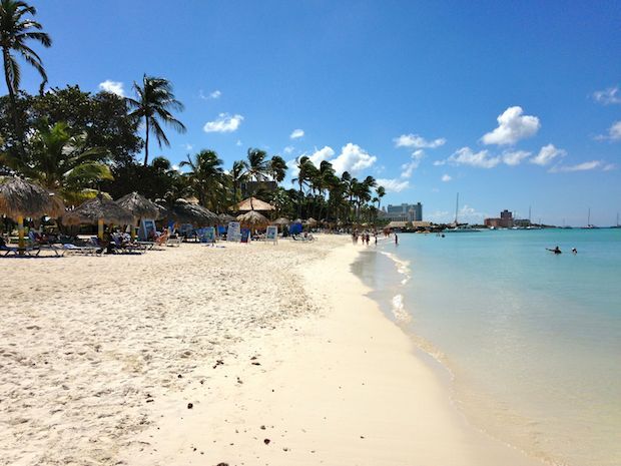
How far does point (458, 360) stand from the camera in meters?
6.17

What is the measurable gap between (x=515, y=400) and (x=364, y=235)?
4292 cm

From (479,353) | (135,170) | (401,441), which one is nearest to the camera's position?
(401,441)

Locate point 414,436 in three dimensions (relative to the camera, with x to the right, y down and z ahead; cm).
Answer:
(96, 189, 355)

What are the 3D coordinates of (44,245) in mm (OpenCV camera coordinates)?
(-10860, 491, 15617)

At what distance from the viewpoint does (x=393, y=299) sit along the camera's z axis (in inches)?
446

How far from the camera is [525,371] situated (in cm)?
575

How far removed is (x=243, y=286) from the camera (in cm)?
988

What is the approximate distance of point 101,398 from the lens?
11.6 feet

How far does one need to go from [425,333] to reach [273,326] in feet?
10.5

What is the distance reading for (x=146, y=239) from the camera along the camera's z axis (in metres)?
21.1

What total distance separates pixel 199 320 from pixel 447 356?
4.16m

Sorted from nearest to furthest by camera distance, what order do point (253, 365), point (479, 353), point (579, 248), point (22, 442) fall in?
point (22, 442) < point (253, 365) < point (479, 353) < point (579, 248)

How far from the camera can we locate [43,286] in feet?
25.9

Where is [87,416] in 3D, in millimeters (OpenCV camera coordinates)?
(-1870, 1538, 3209)

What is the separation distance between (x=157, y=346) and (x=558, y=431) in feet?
15.5

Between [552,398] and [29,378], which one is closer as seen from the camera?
[29,378]

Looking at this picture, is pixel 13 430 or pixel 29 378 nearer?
pixel 13 430

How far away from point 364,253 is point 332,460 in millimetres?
28998

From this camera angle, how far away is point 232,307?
24.8 ft

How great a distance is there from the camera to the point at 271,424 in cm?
342

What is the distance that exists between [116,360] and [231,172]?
4059 cm

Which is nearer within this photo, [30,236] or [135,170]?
[30,236]
